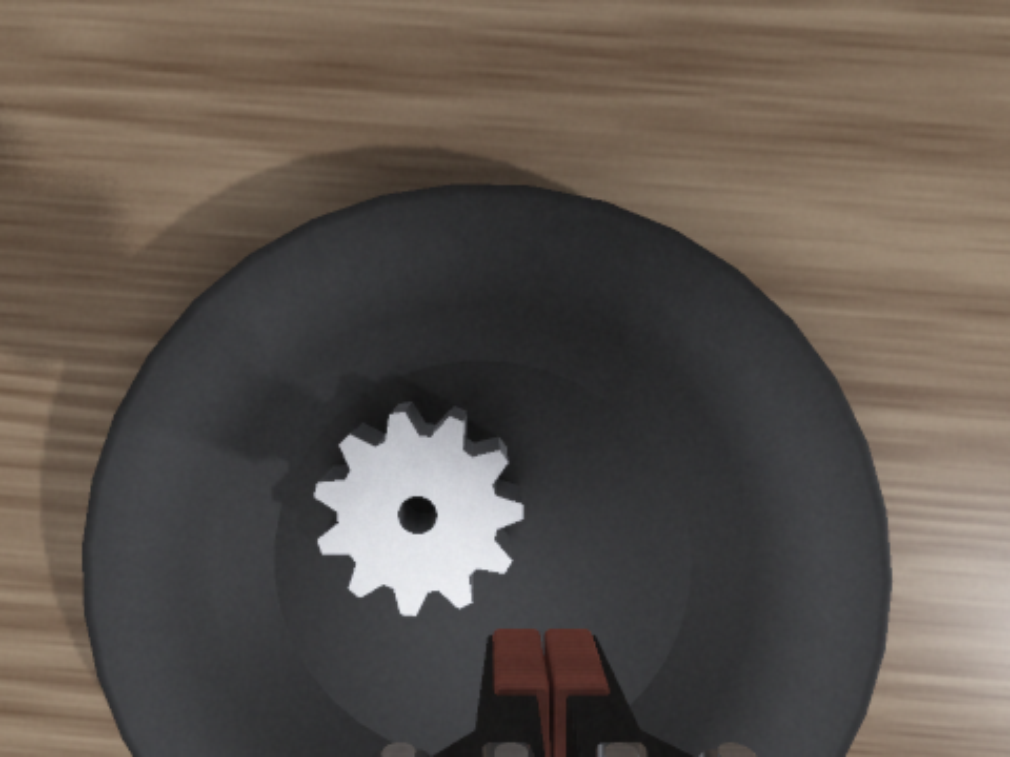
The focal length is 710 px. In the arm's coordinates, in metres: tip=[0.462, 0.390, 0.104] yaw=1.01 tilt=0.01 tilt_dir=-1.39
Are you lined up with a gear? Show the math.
Gear: pixel (409, 533)
Where the gripper would land: (525, 547)
Gap right in the picture: about -0.032 m
Gap up in the picture: about 0.011 m
Picture right, in the arm's axes = (cos(yaw), sin(yaw)) = (cos(1.01), sin(1.01)) = (0.532, 0.847)
Picture up, in the arm's axes = (-sin(yaw), cos(yaw)) = (-0.847, 0.532)
Move = gap right * picture right + gap up * picture up = -0.032 * (0.532, 0.847) + 0.011 * (-0.847, 0.532) = (-0.026, -0.021) m
Target = tip + move = (0.462, 0.390) + (-0.026, -0.021) = (0.436, 0.369) m
Distance to move = sqrt((-0.026)^2 + (-0.021)^2) = 0.033 m
Lined up (within 0.02 m)? 0.033 >= 0.02, so no
